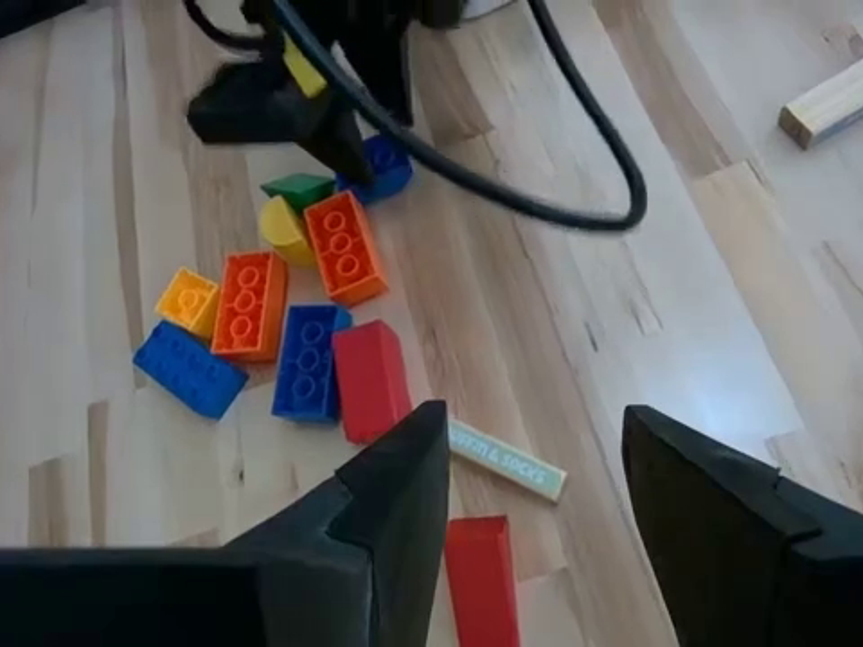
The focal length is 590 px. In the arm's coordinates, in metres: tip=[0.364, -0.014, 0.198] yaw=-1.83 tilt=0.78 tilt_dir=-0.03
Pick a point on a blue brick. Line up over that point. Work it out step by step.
Blue brick: pixel (189, 371)
Spot straight below the gripper: (592, 518)
Offset right in the image ≈ -0.224 m
Offset up in the image ≈ 0.082 m
Image right, in the arm's axes = (cos(yaw), sin(yaw)) = (cos(-1.83), sin(-1.83)) = (-0.256, -0.967)
Image up, in the arm's axes = (-sin(yaw), cos(yaw)) = (0.967, -0.256)
Move = offset right × image right + offset up × image up = -0.224 × (-0.256, -0.967) + 0.082 × (0.967, -0.256) = (0.137, 0.196) m
New position = tip + move = (0.364, -0.014) + (0.137, 0.196) = (0.501, 0.182) m
Length of the move = √(0.137² + 0.196²) = 0.239 m
Lined up to begin with (within 0.02 m)? 0.239 ≥ 0.02, so no
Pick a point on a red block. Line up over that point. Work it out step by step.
Red block: pixel (480, 574)
Spot straight below the gripper: (592, 518)
Offset right in the image ≈ -0.053 m
Offset up in the image ≈ -0.025 m
Image right, in the arm's axes = (cos(yaw), sin(yaw)) = (cos(-1.83), sin(-1.83)) = (-0.256, -0.967)
Image up, in the arm's axes = (-sin(yaw), cos(yaw)) = (0.967, -0.256)
Move = offset right × image right + offset up × image up = -0.053 × (-0.256, -0.967) + (-0.025) × (0.967, -0.256) = (-0.011, 0.058) m
New position = tip + move = (0.364, -0.014) + (-0.011, 0.058) = (0.353, 0.044) m
Length of the move = √((-0.011)² + 0.058²) = 0.059 m
Lined up to begin with (within 0.02 m)? 0.059 ≥ 0.02, so no
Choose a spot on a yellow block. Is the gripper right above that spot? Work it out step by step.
Yellow block: pixel (281, 227)
Spot straight below the gripper: (592, 518)
Offset right in the image ≈ -0.169 m
Offset up in the image ≈ 0.165 m
Image right, in the arm's axes = (cos(yaw), sin(yaw)) = (cos(-1.83), sin(-1.83)) = (-0.256, -0.967)
Image up, in the arm's axes = (-sin(yaw), cos(yaw)) = (0.967, -0.256)
Move = offset right × image right + offset up × image up = -0.169 × (-0.256, -0.967) + 0.165 × (0.967, -0.256) = (0.203, 0.121) m
New position = tip + move = (0.364, -0.014) + (0.203, 0.121) = (0.567, 0.107) m
Length of the move = √(0.203² + 0.121²) = 0.236 m
Lined up (within 0.02 m)? 0.236 ≥ 0.02, so no
